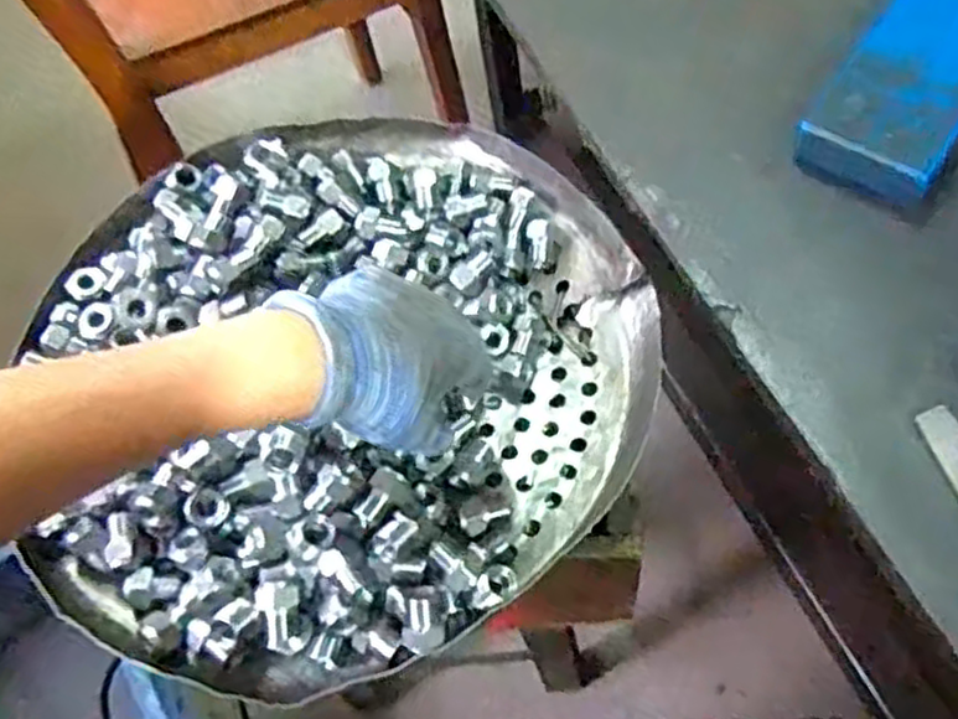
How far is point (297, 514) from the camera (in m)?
0.498
